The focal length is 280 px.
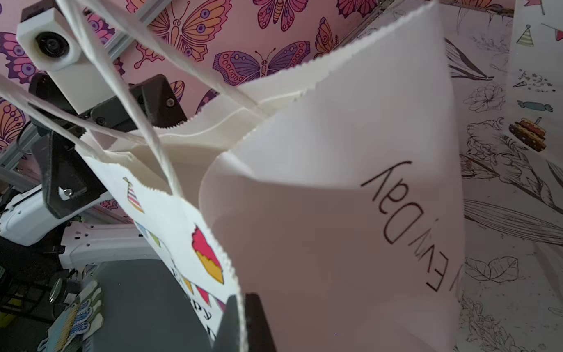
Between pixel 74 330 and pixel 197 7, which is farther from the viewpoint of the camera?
pixel 74 330

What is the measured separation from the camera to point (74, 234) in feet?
1.411

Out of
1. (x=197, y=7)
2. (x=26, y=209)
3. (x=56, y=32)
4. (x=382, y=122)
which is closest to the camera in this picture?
(x=382, y=122)

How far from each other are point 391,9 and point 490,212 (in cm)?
54.3

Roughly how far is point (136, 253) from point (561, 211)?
641 millimetres

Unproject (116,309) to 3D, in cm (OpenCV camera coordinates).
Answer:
(-44.4, 33.3, 71.2)

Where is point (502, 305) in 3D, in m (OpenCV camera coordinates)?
(0.282, 0.154, 0.418)

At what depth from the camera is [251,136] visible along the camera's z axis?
8.7 cm

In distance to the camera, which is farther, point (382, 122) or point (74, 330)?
point (74, 330)

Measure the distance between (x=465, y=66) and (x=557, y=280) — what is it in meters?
0.372

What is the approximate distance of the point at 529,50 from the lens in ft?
1.161

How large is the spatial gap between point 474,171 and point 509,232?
0.315ft

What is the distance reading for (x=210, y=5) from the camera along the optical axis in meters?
0.608

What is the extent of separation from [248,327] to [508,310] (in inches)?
18.16

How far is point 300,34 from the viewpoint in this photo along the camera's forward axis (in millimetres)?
773

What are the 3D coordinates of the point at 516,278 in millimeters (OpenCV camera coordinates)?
(305, 123, 424)

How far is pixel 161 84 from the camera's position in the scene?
0.212 metres

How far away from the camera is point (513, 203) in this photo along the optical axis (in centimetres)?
46.1

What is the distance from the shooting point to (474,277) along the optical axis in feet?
1.449

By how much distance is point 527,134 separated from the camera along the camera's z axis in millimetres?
464

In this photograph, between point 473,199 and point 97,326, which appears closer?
point 473,199

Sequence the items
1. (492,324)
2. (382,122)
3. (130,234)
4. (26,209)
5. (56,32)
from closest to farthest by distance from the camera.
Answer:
(382,122), (56,32), (26,209), (492,324), (130,234)

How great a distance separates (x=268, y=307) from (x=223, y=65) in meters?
0.703
